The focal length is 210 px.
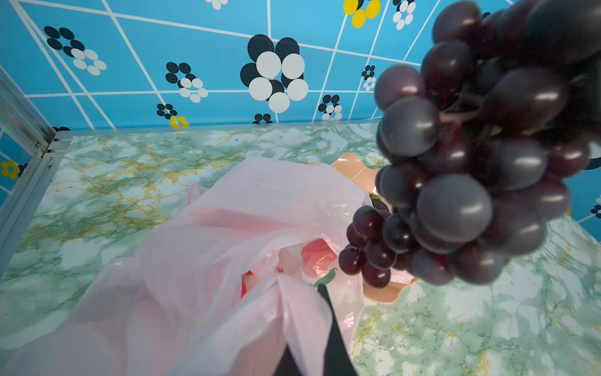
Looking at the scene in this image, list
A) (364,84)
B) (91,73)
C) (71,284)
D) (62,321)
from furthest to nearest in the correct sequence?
1. (364,84)
2. (91,73)
3. (71,284)
4. (62,321)

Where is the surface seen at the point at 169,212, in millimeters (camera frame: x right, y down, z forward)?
(-243, 59, 354)

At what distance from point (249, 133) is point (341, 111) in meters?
0.276

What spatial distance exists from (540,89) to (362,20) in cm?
50.1

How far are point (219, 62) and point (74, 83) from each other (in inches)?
10.13

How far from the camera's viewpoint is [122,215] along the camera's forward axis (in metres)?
0.336

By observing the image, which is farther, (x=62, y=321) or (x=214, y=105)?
(x=214, y=105)

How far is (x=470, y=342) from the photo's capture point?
1.055ft

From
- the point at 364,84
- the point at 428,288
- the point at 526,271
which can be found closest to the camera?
the point at 428,288

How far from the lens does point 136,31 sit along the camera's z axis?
1.188 feet

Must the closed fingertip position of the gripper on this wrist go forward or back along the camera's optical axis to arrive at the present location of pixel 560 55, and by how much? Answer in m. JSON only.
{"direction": "back", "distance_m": 0.036}

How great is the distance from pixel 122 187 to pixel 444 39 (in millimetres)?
479

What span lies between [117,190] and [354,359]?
448mm

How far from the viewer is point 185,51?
40.5 cm

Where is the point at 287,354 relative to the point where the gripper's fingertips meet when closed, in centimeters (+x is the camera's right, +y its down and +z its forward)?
(-0.7, -0.3, -3.5)

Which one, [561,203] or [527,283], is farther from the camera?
[527,283]

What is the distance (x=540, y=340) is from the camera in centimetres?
34.4

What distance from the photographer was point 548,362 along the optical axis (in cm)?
32.6

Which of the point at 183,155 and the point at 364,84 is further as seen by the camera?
the point at 364,84

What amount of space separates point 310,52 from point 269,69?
10.1cm

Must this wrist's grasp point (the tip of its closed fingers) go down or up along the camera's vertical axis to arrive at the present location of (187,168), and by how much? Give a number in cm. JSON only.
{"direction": "up", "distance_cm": 6.2}

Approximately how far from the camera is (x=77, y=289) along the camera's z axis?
271 mm

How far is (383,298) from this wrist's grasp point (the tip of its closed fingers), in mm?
228

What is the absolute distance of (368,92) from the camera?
60.9 cm

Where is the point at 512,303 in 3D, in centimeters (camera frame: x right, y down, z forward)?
(35.2, 21.5, 37.3)

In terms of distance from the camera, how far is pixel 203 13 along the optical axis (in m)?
0.374

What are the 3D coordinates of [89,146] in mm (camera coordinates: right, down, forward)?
(-426, -49, 399)
